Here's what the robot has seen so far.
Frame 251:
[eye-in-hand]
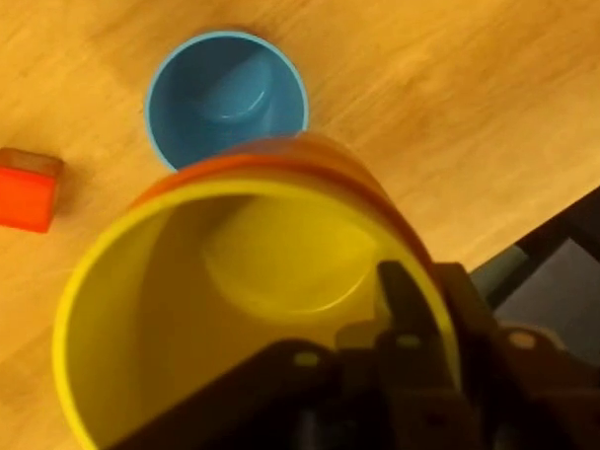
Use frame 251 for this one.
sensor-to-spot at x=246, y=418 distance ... 10.4 centimetres
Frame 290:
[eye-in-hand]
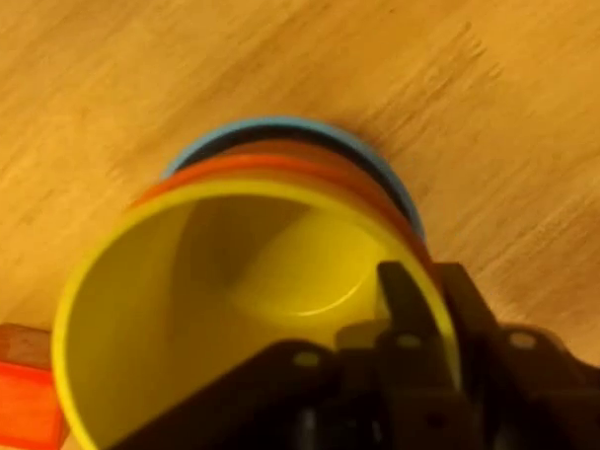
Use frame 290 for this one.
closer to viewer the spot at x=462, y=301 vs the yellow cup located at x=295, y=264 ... the spot at x=462, y=301
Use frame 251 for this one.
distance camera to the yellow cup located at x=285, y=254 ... 23.0 centimetres
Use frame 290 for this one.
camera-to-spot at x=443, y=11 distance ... 25.3 centimetres
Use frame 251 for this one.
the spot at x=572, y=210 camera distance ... 130.0 centimetres
